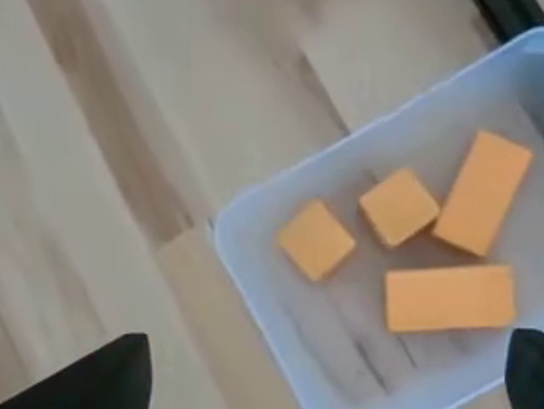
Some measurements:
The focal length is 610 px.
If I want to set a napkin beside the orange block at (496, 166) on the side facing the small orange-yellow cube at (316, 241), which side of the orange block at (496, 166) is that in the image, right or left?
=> left
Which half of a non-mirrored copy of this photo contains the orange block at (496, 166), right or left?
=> right
